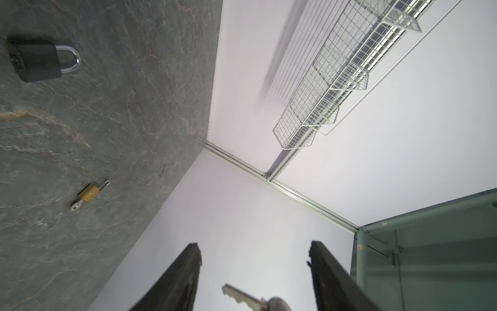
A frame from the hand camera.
> Work out how far the gripper fingertips are from the padlock at 44,64.
approximately 24.9 cm
> gripper has to go left to reach the gold lock at 90,191?
yes
> Tell me how far into the scene the gold lock at 90,191 sits, measured from the camera.
approximately 29.7 cm
